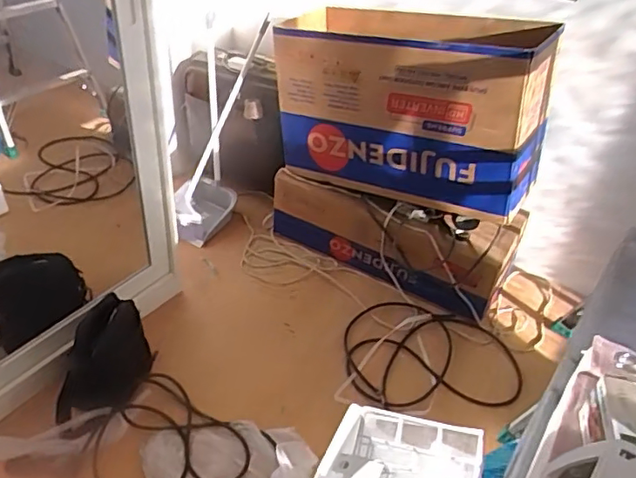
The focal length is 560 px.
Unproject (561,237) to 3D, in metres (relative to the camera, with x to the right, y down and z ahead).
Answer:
(0.861, -0.005, 1.980)

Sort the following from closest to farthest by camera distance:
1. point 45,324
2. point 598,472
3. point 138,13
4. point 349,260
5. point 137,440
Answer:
point 598,472 → point 138,13 → point 137,440 → point 45,324 → point 349,260

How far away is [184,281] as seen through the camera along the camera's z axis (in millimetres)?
1827

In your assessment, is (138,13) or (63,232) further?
(63,232)

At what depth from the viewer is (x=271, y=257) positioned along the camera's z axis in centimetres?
195.7

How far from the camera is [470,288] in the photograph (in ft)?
5.774

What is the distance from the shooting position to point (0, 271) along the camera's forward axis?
5.000 ft

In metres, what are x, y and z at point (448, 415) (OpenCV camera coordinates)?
(0.357, 0.483, 1.533)

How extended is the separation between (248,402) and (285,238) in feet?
2.174

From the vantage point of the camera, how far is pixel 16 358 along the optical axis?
137.8 cm

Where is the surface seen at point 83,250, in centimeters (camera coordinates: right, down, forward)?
(-81.9, 4.1, 195.4)

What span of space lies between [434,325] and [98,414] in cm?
99.7

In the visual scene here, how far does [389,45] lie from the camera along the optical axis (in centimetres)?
154.9

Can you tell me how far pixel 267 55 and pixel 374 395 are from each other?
3.903 ft

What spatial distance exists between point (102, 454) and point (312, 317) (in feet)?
2.337

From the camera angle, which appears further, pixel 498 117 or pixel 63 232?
pixel 63 232

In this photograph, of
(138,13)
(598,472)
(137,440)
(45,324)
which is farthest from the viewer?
(45,324)

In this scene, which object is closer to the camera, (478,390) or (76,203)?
(478,390)

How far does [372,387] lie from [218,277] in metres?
0.626

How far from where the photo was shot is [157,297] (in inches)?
66.98

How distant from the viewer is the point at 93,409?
1.396m

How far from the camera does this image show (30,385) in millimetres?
1395

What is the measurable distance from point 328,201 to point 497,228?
567 mm
